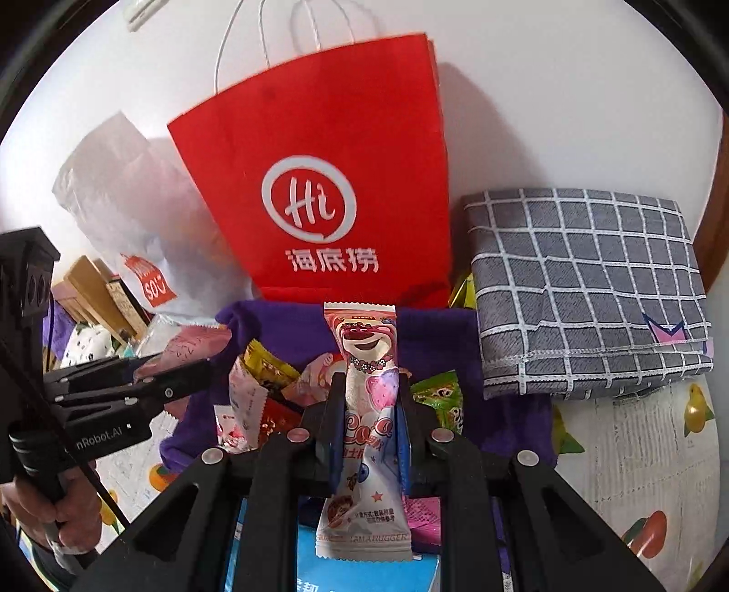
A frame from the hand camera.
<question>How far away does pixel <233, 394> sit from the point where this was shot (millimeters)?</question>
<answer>210 millimetres from the camera.</answer>
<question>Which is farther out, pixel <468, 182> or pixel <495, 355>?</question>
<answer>It's pixel <468, 182>.</answer>
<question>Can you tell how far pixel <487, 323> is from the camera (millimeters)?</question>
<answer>Close to 224 millimetres.</answer>
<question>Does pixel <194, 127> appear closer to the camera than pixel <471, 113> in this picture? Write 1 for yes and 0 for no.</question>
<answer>1</answer>
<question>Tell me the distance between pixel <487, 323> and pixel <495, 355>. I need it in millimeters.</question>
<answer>It's about 31 millimetres.</answer>
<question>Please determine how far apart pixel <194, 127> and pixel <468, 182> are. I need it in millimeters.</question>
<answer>It comes to 293 millimetres.</answer>
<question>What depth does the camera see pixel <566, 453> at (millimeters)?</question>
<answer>It's 177 millimetres away.</answer>
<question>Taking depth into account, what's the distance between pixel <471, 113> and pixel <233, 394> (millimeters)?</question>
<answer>Somewhere around 356 millimetres.</answer>
